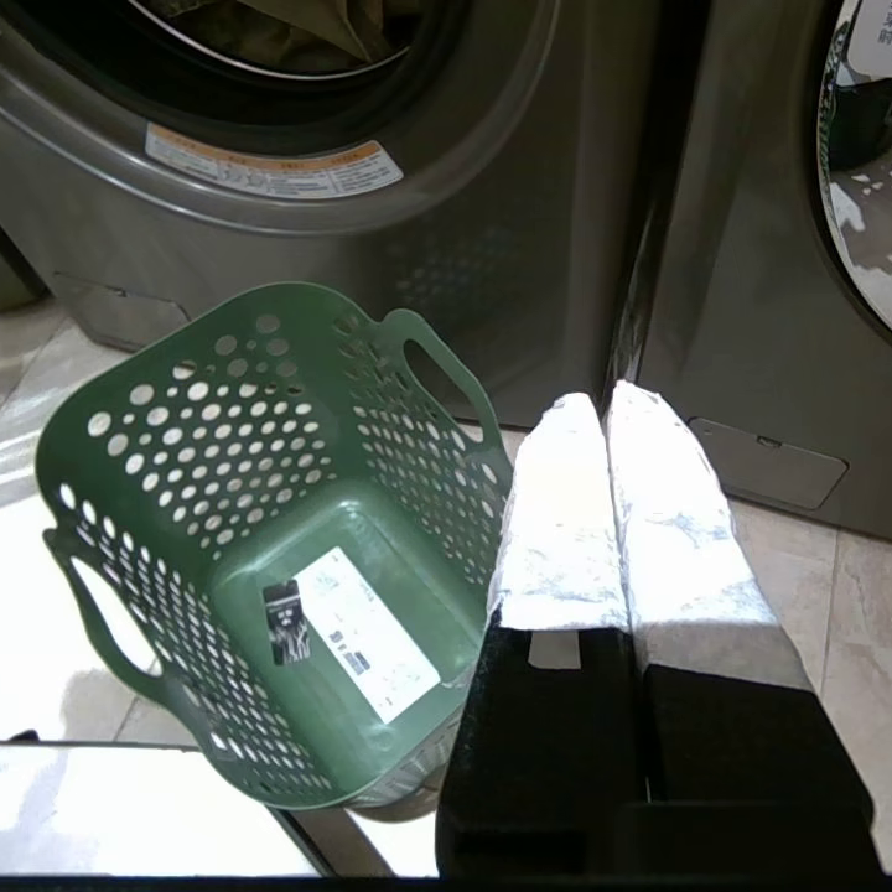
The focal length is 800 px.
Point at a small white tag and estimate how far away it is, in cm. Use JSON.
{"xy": [877, 45], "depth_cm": 44.9}
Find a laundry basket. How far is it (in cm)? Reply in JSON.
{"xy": [271, 491], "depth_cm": 86.1}
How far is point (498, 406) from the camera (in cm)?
93.1
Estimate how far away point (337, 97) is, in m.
0.702
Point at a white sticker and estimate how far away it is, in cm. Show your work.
Position in the image: (388, 667)
Edge pixels: (311, 565), (414, 702)
Size in the image = sqrt((414 - 311)^2 + (702 - 565)^2) = 171 px
Real size: about 19.2 cm
Distance from the camera = focal length * real size / size in the image = 800 * 19.2 / 171 = 89.8 cm
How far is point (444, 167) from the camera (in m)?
0.673
